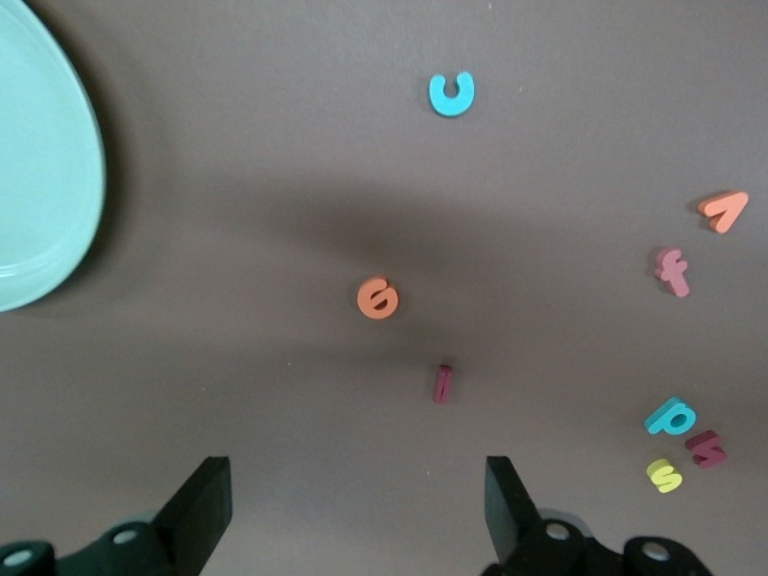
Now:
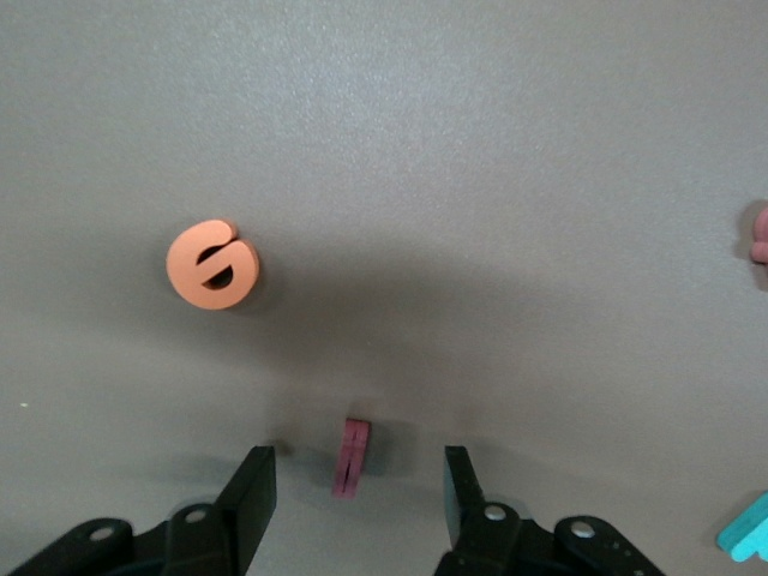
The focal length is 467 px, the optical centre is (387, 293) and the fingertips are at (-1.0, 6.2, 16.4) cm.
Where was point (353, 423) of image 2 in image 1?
[444, 368]
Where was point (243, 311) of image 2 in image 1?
[391, 317]
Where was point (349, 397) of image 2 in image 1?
[442, 354]
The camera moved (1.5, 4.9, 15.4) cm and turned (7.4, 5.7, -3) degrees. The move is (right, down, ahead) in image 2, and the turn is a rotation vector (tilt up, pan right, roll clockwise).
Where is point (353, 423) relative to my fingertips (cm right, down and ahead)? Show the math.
Same point in image 1: (444, 368)
Lens distortion: small
Without the rotation = (444, 368) rotated by (-7.4, -5.7, 3) degrees = (393, 433)
Shift in x = 393 − 353 = 40 px
Pixels from centre = 393 − 387 = 6 px
Depth = (focal length × move right − pixels from centre × move ahead) ÷ shift = (467 × 1.5 − 6 × 15.4) ÷ 40 = (700.5 − 92.4) ÷ 40 = 608.1 ÷ 40 = 15.2 cm
Right of the camera = (x − centre x) × depth ÷ focal length = (353 − 387) × 15.2 ÷ 467 = -1.1 cm
Down from the camera = (y − centre y) × depth ÷ focal length = (423 − 293) × 15.2 ÷ 467 = 4.2 cm
From the fingertips = (right, down, depth) − fingertips = (-1.1, 4.2, 15.2) − (-1.0, 6.2, 16.4) = (-0.1, -2.0, -1.2) cm
Between the fingers? no
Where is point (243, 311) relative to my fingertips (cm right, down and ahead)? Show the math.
Same point in image 1: (391, 317)
Lens distortion: small
Without the rotation = (391, 317) rotated by (-7.4, -5.7, 3) degrees = (341, 377)
Shift in x = 341 − 243 = 98 px
Pixels from centre = 341 − 387 = -46 px
Depth = (focal length × move right − pixels from centre × move ahead) ÷ shift = (467 × 1.5 − (-46) × 15.4) ÷ 98 = (700.5 − (-708.4)) ÷ 98 = 1408.9 ÷ 98 = 14.4 cm
Right of the camera = (x − centre x) × depth ÷ focal length = (243 − 387) × 14.4 ÷ 467 = -4.4 cm
Down from the camera = (y − centre y) × depth ÷ focal length = (311 − 293) × 14.4 ÷ 467 = 0.6 cm
From the fingertips = (right, down, depth) − fingertips = (-4.4, 0.6, 14.4) − (-1.0, 6.2, 16.4) = (-3.4, -5.6, -2.0) cm
Between the fingers? no
